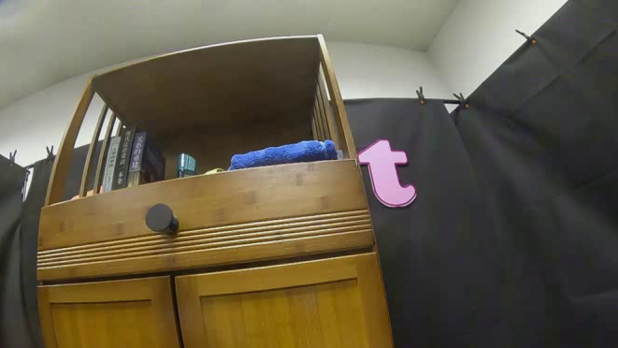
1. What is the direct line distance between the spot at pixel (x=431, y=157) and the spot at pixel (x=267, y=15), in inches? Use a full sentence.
The actual distance between the spot at pixel (x=431, y=157) and the spot at pixel (x=267, y=15) is close to 73.5 inches.
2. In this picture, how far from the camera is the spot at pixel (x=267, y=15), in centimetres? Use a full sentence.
The spot at pixel (x=267, y=15) lies at roughly 209.3 centimetres from the camera.
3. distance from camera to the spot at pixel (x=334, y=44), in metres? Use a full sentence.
The camera is separated from the spot at pixel (x=334, y=44) by 2.305 metres.
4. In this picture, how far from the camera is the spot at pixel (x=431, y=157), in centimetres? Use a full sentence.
The distance from the camera to the spot at pixel (x=431, y=157) is 117.5 centimetres.
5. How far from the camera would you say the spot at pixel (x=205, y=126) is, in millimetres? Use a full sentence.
The camera is separated from the spot at pixel (x=205, y=126) by 942 millimetres.
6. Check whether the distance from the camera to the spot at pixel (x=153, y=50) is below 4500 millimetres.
Yes
